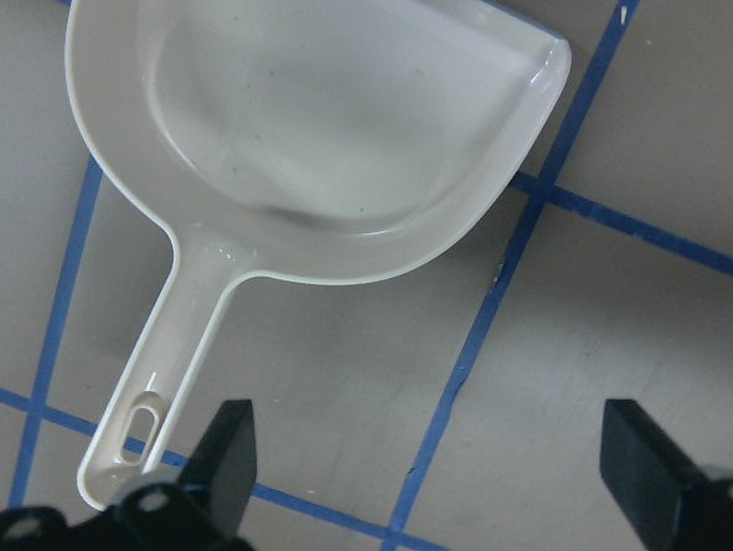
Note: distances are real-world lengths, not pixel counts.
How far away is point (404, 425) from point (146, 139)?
8.59 inches

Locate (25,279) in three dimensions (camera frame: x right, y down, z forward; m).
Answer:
(-0.200, 0.002, 0.348)

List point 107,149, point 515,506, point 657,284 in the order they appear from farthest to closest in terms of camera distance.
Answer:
point 515,506
point 657,284
point 107,149

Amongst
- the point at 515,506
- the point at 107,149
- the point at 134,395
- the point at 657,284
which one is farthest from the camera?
the point at 515,506

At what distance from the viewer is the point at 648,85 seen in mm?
298

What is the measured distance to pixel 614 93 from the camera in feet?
0.984

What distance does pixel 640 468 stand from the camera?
0.119 m

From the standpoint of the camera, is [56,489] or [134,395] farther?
[56,489]

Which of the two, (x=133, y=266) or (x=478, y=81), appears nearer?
(x=478, y=81)

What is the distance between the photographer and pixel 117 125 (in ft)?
0.953

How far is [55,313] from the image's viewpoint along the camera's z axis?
1.153 feet

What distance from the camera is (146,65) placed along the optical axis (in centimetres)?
30.8

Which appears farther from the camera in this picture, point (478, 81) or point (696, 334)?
point (696, 334)

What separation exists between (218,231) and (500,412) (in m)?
0.194

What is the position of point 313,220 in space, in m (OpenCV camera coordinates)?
(-0.030, -0.031, 0.323)

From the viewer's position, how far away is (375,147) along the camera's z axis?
0.312 m

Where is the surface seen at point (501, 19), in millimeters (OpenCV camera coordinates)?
(69, -131, 292)

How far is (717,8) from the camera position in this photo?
286mm

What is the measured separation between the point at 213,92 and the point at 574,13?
0.633 ft

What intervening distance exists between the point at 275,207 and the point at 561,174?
0.158 metres

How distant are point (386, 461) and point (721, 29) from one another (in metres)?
0.304

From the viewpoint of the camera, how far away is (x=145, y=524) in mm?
92

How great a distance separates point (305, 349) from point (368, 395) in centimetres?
4.7
